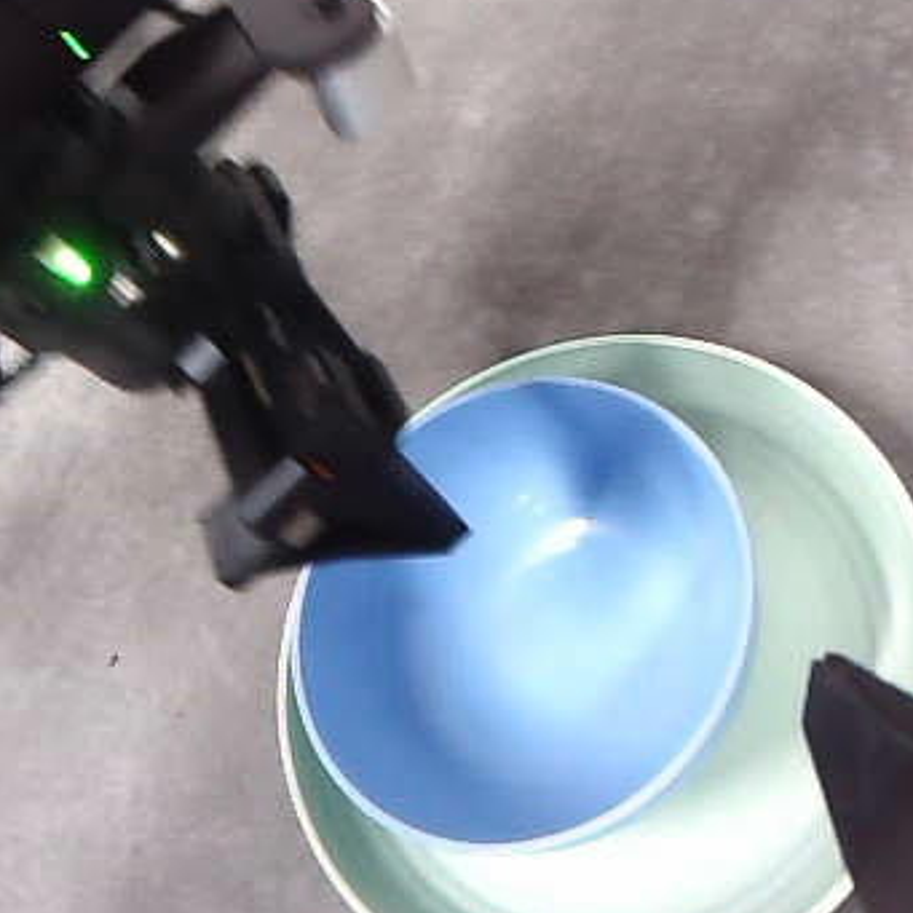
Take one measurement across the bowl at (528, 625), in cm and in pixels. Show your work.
Actual size ≈ 13.5 cm
Edge pixels: (398, 828), (669, 414)
Apparent size = √((669 − 398)² + (828 − 414)²) = 495 px
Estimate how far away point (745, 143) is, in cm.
43.7
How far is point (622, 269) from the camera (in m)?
0.44
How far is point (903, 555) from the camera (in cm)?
32.5
